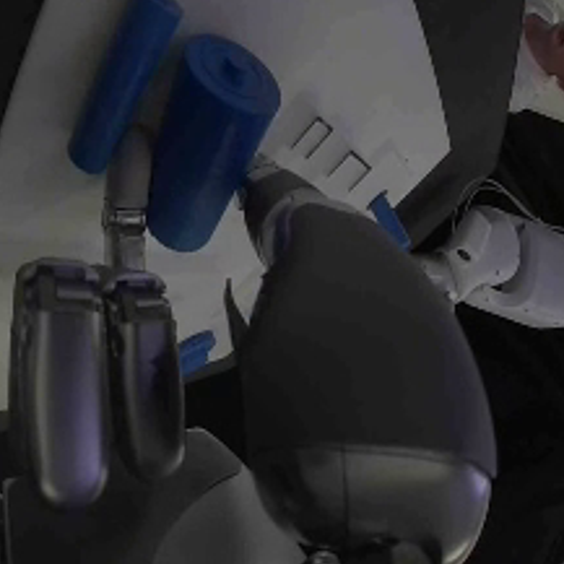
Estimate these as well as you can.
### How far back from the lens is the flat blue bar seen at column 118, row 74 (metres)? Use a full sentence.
The flat blue bar seen at column 118, row 74 lies at roughly 0.082 m from the camera.

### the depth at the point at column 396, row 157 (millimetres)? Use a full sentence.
The depth of the point at column 396, row 157 is 273 mm.

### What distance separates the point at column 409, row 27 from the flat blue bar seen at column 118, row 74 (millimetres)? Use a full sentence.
From the point at column 409, row 27 to the flat blue bar seen at column 118, row 74 it is 155 mm.

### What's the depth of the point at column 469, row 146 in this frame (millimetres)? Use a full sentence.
The distance between the lens and the point at column 469, row 146 is 417 mm.

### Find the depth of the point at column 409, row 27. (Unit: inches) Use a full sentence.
The point at column 409, row 27 lies at roughly 6.5 in from the camera.

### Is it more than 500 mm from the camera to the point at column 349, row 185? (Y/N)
N.

